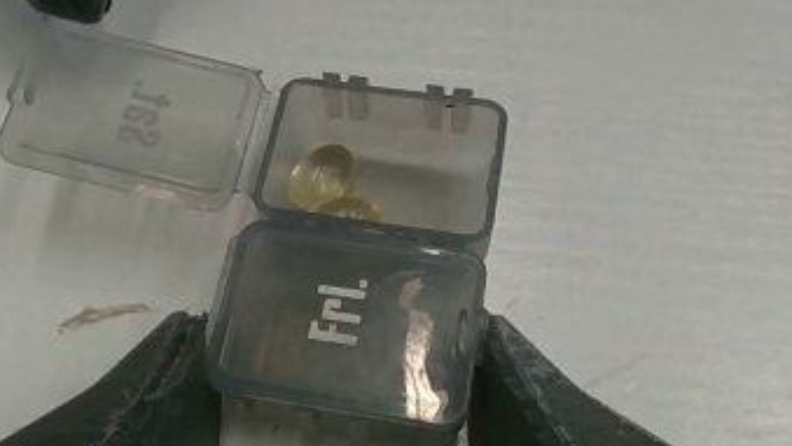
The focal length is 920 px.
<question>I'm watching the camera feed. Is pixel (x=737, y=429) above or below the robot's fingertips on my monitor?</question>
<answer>below</answer>
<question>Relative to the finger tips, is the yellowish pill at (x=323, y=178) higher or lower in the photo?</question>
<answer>higher</answer>
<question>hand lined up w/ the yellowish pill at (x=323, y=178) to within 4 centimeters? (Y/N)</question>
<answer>Y</answer>
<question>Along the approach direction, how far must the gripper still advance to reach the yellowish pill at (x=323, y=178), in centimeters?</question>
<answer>1.8</answer>
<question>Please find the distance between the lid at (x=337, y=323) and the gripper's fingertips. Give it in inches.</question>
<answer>0.7</answer>
